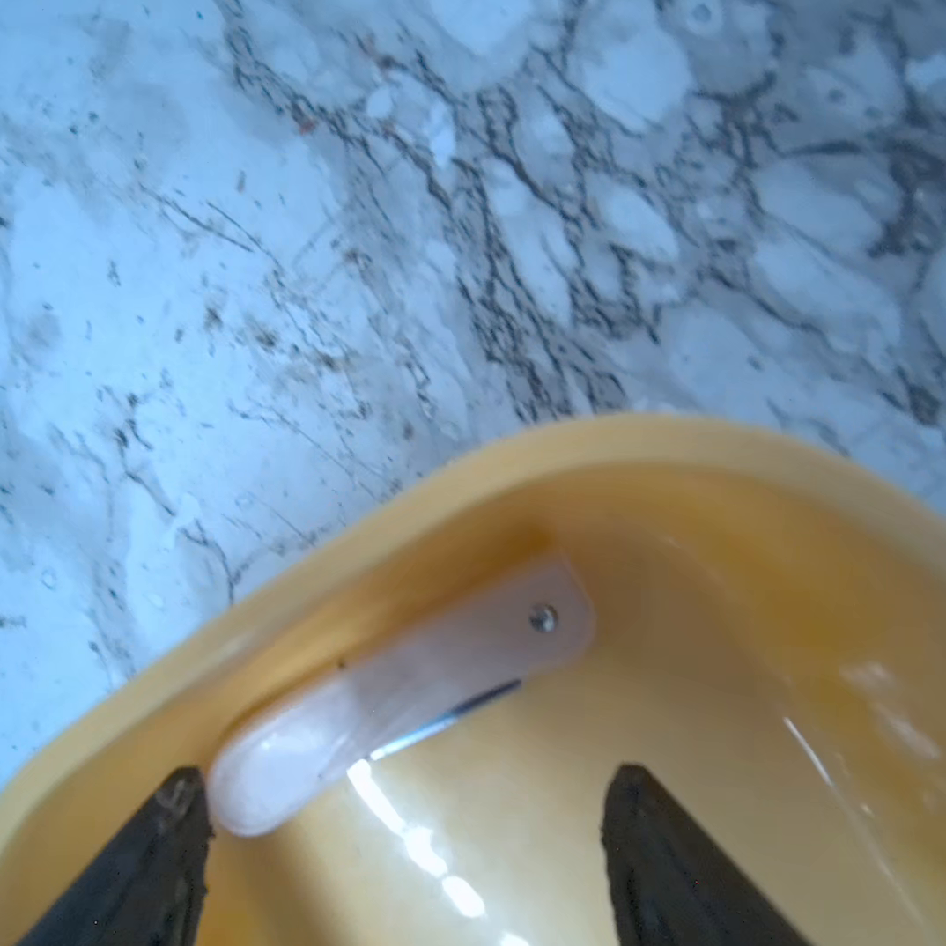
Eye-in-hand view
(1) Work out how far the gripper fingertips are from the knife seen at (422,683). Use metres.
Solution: about 0.04 meters
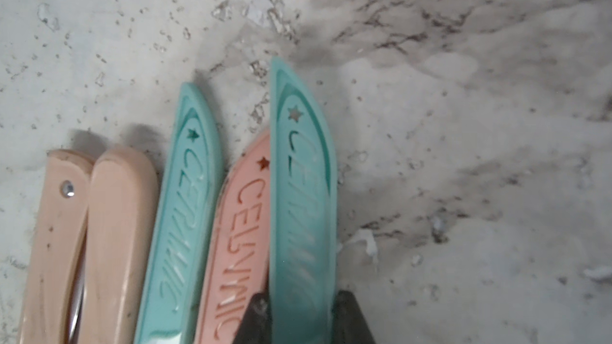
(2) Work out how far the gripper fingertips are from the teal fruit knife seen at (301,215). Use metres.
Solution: about 0.03 meters
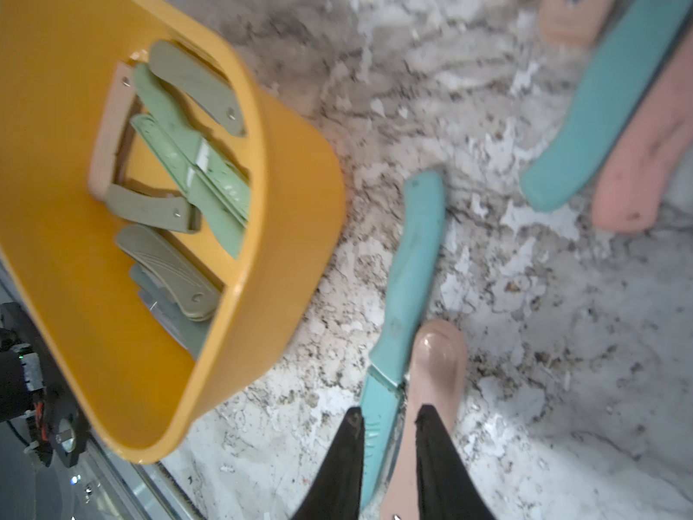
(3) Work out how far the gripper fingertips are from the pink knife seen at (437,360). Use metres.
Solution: about 0.03 meters
